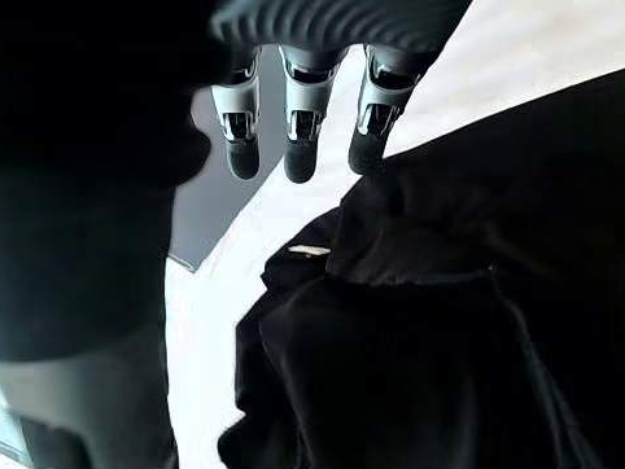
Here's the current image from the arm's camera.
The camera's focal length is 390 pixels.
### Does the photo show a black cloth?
Yes.

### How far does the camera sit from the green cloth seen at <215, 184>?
Not in this picture.

